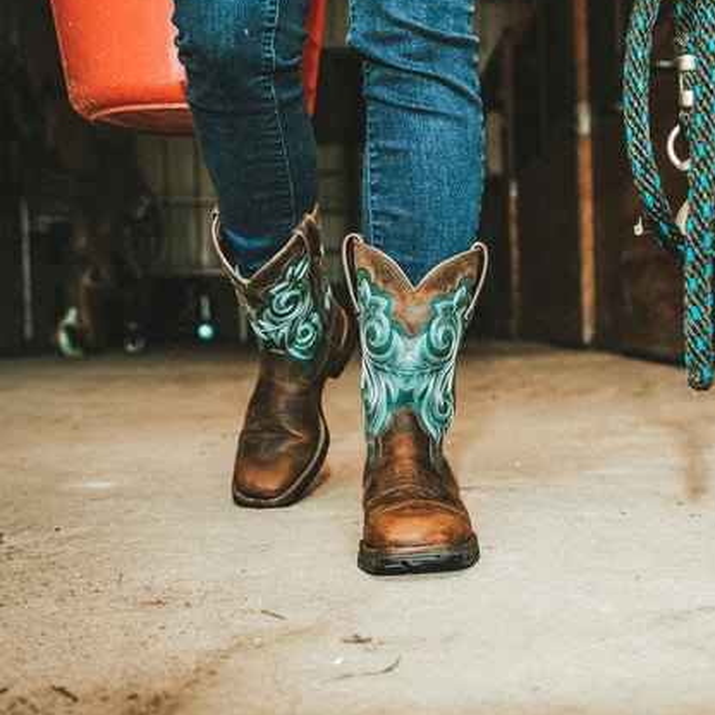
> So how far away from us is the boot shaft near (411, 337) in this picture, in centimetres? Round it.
126 cm
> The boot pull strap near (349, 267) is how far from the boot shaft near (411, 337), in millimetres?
106 mm
